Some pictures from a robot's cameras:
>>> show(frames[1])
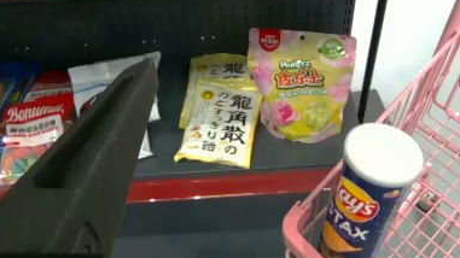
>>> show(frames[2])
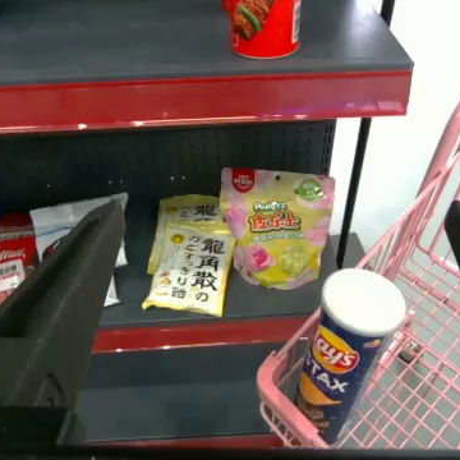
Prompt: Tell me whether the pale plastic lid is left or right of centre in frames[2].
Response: right

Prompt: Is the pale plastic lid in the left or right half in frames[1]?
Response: right

